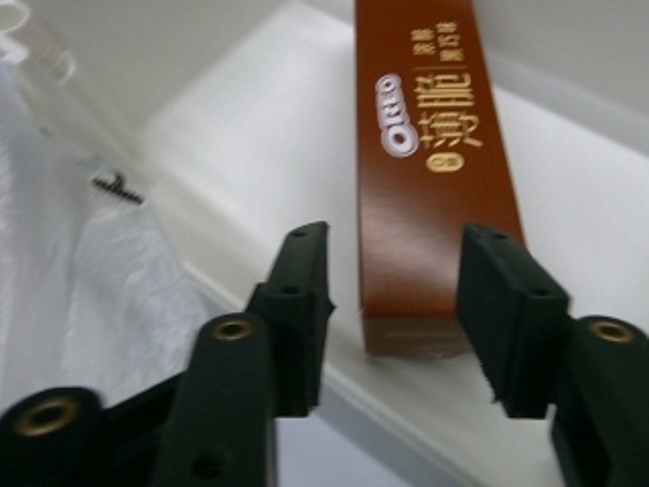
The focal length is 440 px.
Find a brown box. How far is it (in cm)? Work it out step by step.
Location: (433, 171)
Endpoints: (360, 179), (508, 176)
Span in pixels = sqrt((508 - 360)**2 + (179 - 176)**2) = 148 px
Real span ~ 5.3 cm
Depth = focal length * real span / span in pixels = 440 * 5.3 / 148 = 15.8 cm
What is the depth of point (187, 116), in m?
0.24
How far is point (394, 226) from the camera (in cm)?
14.8
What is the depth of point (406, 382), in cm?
17.4
